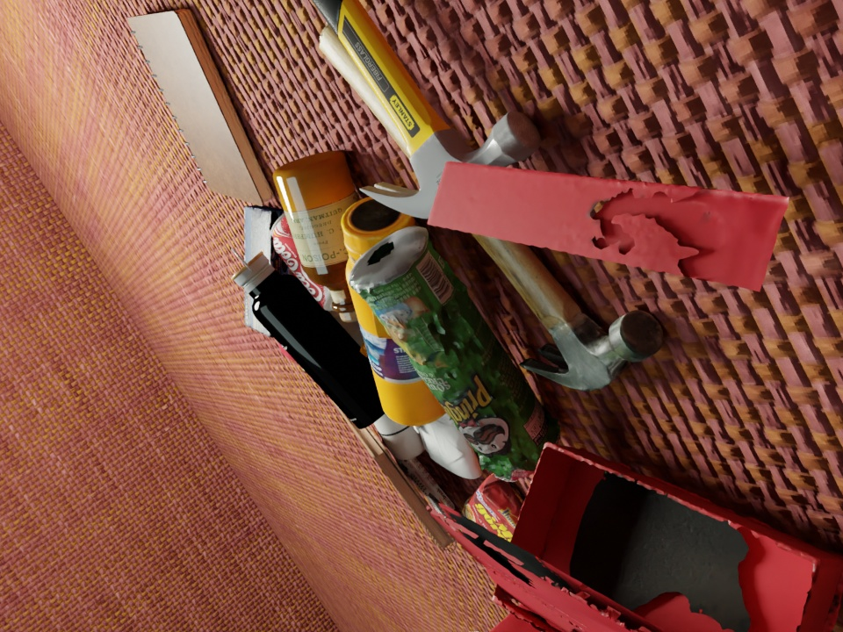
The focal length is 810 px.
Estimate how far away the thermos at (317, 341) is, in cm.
84.9
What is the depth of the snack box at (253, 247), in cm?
96.5
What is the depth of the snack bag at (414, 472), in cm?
107.0
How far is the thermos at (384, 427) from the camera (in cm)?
92.4
